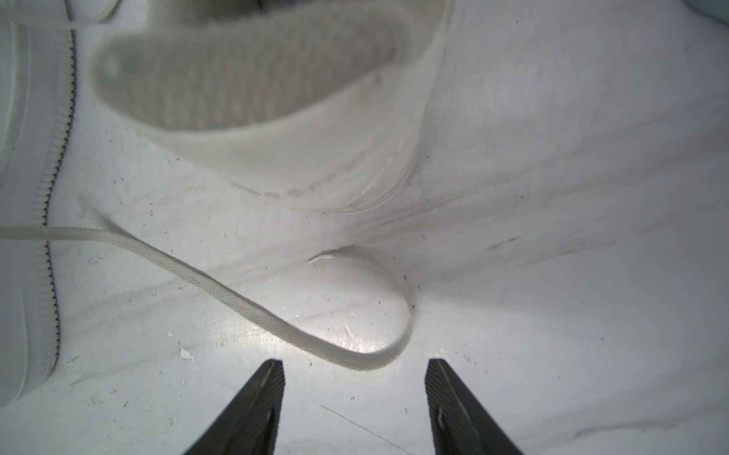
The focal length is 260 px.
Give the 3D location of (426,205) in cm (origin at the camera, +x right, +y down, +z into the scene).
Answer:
(4.0, -1.1, 14.0)

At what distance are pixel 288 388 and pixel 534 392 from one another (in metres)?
0.142

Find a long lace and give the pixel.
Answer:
(220, 290)

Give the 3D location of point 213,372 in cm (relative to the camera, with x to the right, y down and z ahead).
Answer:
(-9.2, 8.9, 16.7)

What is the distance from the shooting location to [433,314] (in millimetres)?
144

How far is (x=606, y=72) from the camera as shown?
124 millimetres

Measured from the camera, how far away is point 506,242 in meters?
0.136

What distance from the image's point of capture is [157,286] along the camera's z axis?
0.551 ft

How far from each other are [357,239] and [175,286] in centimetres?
12.3

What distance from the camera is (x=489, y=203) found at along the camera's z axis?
13.6cm

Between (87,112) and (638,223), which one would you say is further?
(87,112)

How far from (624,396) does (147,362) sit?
11.26 inches

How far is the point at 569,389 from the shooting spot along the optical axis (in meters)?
0.137

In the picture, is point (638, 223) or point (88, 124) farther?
point (88, 124)

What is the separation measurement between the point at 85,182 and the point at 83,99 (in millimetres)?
50

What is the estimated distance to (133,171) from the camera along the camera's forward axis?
0.536 feet

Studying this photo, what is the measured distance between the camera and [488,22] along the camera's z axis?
5.07 inches
